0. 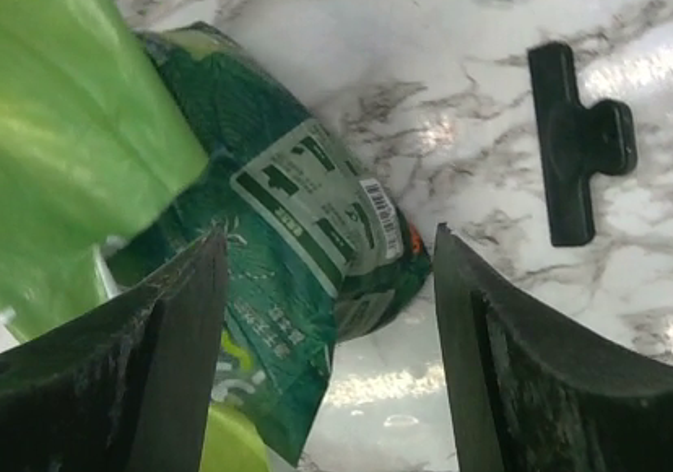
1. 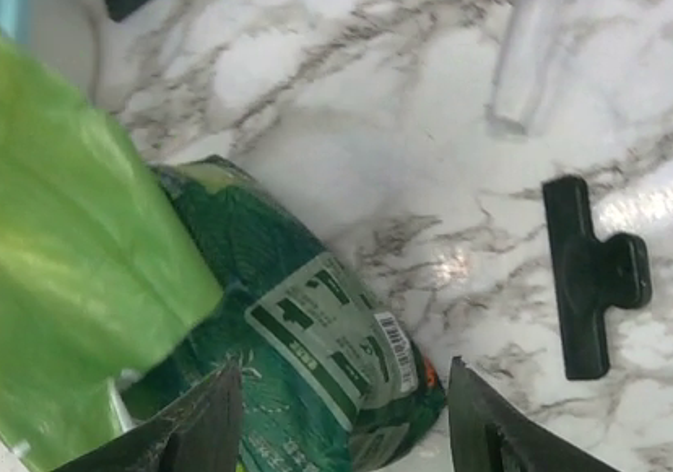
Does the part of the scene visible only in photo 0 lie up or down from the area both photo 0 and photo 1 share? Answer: Down.
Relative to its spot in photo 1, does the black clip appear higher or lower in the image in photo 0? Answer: Higher.
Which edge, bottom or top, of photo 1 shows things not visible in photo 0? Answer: Top.
